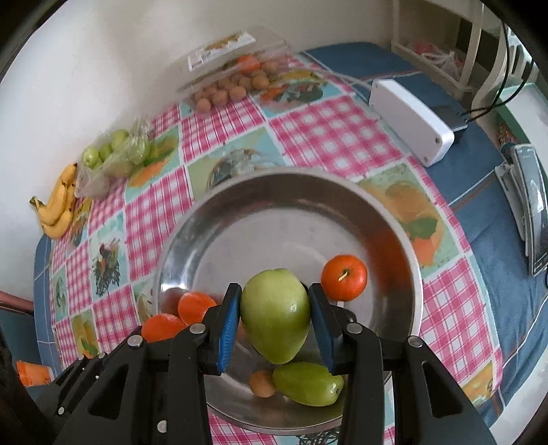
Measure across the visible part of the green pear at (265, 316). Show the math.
True size ≈ 3.5 cm
Endpoints: (241, 319), (310, 313)
Size in pixels = √((310 − 241)² + (319 − 313)²) = 69 px
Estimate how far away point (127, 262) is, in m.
0.23
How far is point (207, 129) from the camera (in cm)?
26.2
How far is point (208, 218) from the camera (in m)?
0.20
